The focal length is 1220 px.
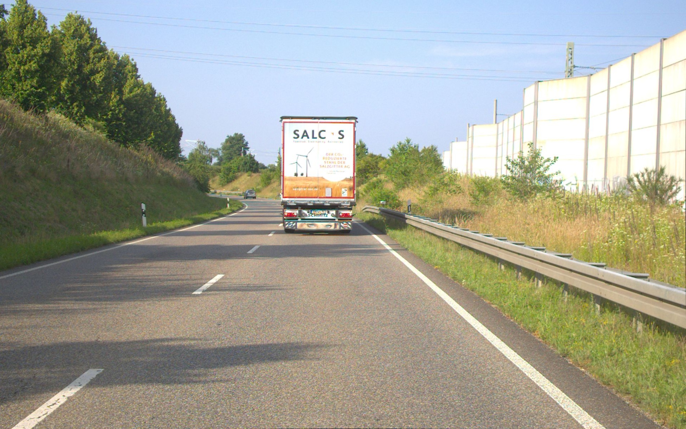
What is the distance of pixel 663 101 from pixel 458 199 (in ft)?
49.9

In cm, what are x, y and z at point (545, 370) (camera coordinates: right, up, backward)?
(175, -136, -1046)

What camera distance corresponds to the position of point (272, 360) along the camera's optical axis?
10.9 meters

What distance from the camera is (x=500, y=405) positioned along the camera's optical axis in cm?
878

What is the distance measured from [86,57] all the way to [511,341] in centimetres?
7086

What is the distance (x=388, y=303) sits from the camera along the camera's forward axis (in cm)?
1651

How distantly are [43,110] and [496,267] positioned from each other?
46.4m

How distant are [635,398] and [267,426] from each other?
2.94 m

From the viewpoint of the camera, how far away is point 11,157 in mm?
44786

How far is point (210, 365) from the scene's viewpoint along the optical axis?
10.5 m

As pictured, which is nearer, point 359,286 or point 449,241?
point 359,286

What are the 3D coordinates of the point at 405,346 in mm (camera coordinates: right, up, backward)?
(635, -1323, -12003)

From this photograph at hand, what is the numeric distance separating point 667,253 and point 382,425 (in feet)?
48.6

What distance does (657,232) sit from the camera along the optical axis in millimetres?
24280

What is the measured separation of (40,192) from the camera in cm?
4458

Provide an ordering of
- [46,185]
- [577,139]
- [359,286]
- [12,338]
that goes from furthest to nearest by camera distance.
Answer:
[577,139]
[46,185]
[359,286]
[12,338]

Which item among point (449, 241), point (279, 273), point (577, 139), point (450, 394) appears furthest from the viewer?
point (577, 139)

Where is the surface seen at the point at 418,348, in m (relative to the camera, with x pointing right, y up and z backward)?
(0.75, -1.31, -11.66)

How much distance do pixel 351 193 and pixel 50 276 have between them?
21.0m

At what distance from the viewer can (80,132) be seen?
69594 mm

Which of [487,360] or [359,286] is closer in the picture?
[487,360]

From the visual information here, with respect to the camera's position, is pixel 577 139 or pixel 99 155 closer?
pixel 577 139

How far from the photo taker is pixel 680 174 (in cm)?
4213
